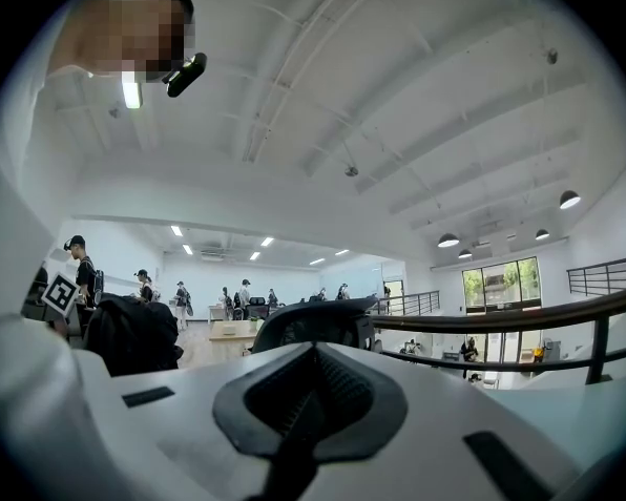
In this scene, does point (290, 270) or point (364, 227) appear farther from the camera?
point (290, 270)

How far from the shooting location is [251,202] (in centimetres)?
239.4

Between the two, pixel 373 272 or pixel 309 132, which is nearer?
pixel 309 132

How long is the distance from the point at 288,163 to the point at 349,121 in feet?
4.324

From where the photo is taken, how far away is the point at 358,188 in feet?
11.984

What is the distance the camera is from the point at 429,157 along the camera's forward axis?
2.526 m

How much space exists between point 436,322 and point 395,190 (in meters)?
3.892

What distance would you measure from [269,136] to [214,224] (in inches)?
62.35

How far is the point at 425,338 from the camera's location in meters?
5.093

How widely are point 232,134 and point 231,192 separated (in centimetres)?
86.7

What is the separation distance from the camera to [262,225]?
2.441 metres

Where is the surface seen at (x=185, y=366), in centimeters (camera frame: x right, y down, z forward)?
(-231.9, 202.3, 198.8)

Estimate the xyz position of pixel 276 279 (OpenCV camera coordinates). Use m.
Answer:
(-1.478, 1.187, 6.301)

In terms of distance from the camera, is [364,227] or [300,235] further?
[364,227]

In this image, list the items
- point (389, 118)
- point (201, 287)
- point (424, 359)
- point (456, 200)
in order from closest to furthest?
point (424, 359) < point (389, 118) < point (456, 200) < point (201, 287)

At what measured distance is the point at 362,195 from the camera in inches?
151.67

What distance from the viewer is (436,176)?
3002 mm

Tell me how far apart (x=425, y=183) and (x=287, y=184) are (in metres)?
3.279

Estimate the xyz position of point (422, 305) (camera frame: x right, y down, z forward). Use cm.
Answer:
(393.9, 192.5, 479.3)

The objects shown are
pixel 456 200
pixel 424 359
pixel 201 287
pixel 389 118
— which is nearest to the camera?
pixel 424 359

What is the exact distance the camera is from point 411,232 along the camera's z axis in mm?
5173

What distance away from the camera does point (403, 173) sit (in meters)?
3.071

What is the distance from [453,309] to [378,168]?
6262mm
